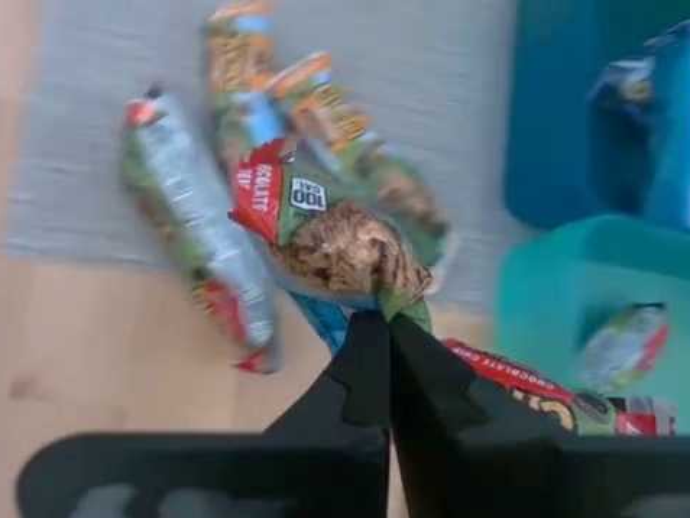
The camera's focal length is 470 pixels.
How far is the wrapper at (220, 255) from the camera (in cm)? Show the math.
True size ≈ 12.4 cm
Opposite edges: (129, 106), (280, 354)
Size in pixels = √((280 − 129)² + (354 − 106)²) = 290 px
Depth = focal length × true size / size in pixels = 470 × 12.4 / 290 = 20.1 cm
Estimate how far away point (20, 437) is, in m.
0.200
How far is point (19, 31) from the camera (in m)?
0.209
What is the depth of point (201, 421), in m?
0.223
